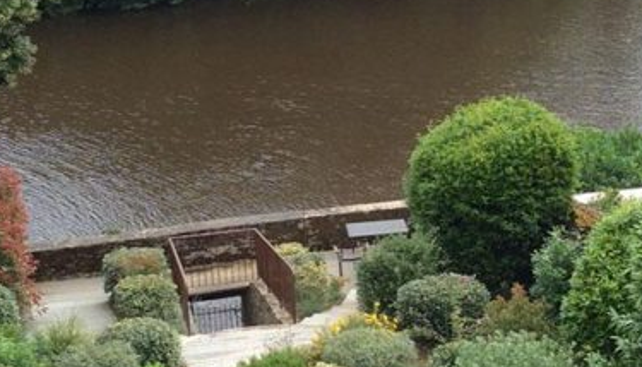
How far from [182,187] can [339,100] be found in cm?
566

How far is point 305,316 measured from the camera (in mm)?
15302

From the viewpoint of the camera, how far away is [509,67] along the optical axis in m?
31.5

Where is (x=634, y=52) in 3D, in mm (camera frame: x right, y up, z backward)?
(7896, 3307, -31742)

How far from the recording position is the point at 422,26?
35907mm

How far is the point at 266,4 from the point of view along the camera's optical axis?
39.2 metres

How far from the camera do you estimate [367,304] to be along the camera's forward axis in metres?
14.4

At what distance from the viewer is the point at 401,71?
105 feet

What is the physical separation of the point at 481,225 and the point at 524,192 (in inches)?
23.5

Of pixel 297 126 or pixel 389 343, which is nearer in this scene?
pixel 389 343

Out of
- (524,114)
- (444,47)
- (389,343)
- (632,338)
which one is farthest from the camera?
(444,47)

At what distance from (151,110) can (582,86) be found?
10087 millimetres

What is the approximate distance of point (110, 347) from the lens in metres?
12.3

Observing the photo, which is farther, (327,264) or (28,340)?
(327,264)

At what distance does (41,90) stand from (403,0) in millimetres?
12050

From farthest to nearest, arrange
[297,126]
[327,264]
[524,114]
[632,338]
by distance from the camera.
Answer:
1. [297,126]
2. [327,264]
3. [524,114]
4. [632,338]

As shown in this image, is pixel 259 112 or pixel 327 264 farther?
pixel 259 112

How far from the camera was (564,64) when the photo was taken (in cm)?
3127

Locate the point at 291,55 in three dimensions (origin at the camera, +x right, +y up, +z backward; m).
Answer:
(-0.76, 3.36, -33.77)

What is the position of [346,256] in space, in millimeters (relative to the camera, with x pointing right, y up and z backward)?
(368, -1037, -18229)

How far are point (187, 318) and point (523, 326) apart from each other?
5.23 metres

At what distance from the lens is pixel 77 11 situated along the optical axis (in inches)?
1522

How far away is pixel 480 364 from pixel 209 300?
8140 millimetres
